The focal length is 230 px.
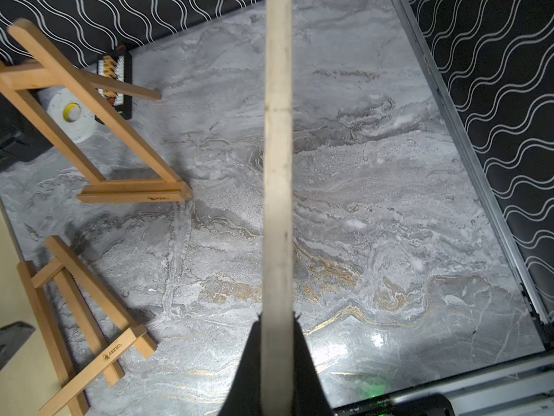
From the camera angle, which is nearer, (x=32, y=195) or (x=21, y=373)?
(x=21, y=373)

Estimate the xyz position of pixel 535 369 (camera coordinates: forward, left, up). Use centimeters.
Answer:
(34.1, -38.2, -22.2)

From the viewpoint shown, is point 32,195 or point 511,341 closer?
point 511,341

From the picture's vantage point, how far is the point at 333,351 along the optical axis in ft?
1.236

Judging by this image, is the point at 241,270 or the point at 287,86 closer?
the point at 287,86

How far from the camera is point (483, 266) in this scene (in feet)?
1.218

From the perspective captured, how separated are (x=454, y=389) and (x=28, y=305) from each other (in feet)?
2.436

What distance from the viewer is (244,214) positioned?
0.428 meters

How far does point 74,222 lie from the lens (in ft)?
1.527

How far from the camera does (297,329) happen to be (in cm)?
8.7

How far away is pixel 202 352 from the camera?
1.312 feet

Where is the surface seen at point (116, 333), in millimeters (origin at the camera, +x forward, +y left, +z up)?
(422, 284, -207)

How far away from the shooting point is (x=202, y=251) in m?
0.427

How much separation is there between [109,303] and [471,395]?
588mm

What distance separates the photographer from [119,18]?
1.547 ft

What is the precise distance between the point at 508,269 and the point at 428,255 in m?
0.121

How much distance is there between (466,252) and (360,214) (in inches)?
7.00

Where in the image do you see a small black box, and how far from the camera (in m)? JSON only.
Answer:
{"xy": [128, 69], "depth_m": 0.498}
